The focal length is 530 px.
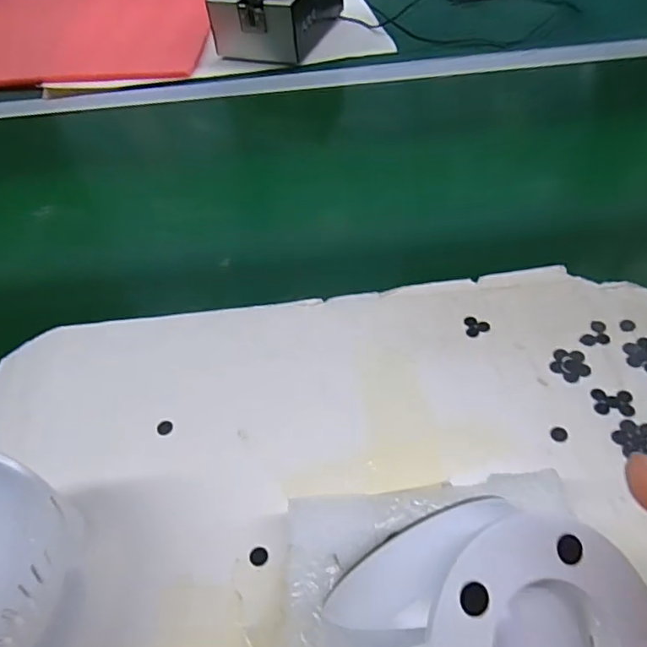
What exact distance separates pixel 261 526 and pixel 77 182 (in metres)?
1.181

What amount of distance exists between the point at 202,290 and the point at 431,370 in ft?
4.176

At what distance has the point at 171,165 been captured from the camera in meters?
1.336

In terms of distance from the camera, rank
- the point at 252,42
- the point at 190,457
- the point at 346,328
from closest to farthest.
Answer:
the point at 190,457 → the point at 346,328 → the point at 252,42

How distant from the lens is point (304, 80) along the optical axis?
2.364 ft

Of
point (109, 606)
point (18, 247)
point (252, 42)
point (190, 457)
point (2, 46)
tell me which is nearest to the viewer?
point (109, 606)

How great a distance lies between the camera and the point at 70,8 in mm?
913

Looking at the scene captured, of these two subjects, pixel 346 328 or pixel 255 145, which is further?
pixel 255 145

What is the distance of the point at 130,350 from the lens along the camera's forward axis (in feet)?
1.319

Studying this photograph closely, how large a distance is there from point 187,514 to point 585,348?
0.291 m

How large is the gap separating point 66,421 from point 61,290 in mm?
1185

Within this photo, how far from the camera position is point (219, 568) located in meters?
0.301

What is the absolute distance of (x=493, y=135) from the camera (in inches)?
49.54

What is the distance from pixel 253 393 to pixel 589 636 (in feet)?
0.793

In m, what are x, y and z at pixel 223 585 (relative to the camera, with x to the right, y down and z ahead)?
(-0.055, 0.143, 0.295)

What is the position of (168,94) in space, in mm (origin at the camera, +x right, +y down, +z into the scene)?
(-221, -326, 741)

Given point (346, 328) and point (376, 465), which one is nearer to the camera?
point (376, 465)

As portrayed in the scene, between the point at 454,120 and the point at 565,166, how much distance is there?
33.0 centimetres

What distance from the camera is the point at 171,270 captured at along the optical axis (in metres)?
1.507

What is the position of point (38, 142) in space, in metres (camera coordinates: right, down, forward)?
(-0.624, -0.397, 1.140)

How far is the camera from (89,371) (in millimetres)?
389

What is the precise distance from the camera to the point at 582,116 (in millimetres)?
1255
